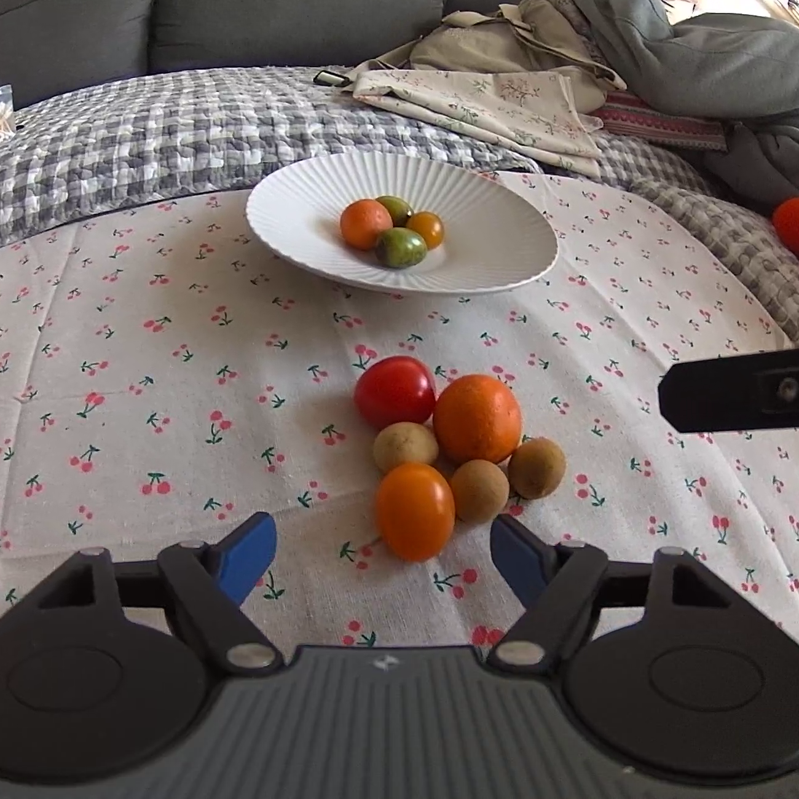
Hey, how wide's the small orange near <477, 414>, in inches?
Somewhere near 1.5 inches.
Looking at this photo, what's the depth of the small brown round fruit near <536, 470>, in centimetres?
Maybe 18.9 centimetres.
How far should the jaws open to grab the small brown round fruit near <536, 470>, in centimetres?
Something like 2.8 centimetres.
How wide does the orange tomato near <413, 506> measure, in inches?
Probably around 1.2 inches.
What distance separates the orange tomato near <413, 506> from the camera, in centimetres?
I'd estimate 16.6 centimetres.
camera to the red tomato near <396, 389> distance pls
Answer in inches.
Around 7.9 inches.
